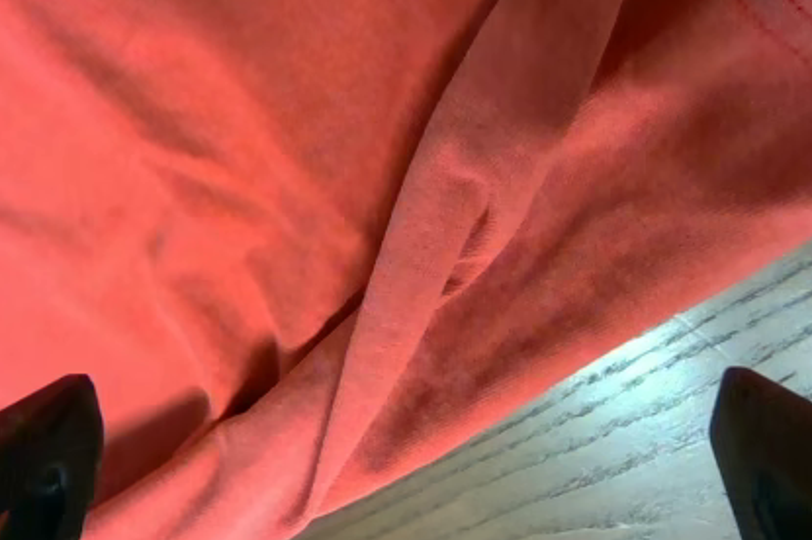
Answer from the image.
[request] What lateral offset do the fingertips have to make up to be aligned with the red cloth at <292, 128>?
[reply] Just about 2.8 centimeters to the left.
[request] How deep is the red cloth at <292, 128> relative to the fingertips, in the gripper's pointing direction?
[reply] Around 8.0 centimeters to go.
